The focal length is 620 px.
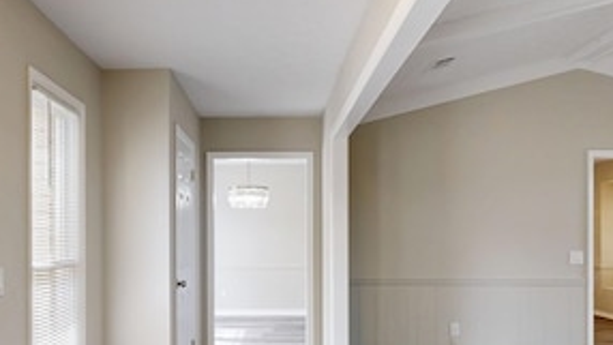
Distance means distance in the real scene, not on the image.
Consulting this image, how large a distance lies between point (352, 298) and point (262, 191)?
332cm

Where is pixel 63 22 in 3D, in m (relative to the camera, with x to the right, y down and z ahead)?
(-1.32, -0.80, 3.33)

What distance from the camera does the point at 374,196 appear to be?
239 inches

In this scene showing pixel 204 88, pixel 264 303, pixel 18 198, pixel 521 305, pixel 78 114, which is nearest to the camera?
pixel 18 198

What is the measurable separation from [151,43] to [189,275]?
218 cm

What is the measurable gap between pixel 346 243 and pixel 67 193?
7.44 ft

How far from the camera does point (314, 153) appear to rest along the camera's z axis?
600 centimetres

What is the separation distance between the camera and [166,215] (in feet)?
13.7

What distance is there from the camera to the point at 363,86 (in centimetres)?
342

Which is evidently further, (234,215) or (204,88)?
(234,215)

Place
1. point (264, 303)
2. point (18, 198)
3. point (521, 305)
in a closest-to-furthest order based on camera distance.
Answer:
1. point (18, 198)
2. point (521, 305)
3. point (264, 303)

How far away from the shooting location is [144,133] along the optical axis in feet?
13.8

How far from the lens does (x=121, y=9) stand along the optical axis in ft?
10.4

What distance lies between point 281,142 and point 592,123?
2.95 m

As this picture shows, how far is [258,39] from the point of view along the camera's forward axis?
3705 millimetres

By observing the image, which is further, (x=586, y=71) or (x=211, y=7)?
(x=586, y=71)

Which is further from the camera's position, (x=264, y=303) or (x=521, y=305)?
(x=264, y=303)

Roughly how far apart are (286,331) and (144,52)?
5190 mm

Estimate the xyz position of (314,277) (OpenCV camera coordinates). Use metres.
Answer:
(0.05, 1.03, 5.95)

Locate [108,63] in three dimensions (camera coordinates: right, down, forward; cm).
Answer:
(-133, -71, 409)

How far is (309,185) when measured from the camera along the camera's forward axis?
600cm

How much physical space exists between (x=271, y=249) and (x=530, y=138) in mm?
4999

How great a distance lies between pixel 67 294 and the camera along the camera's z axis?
11.4 ft
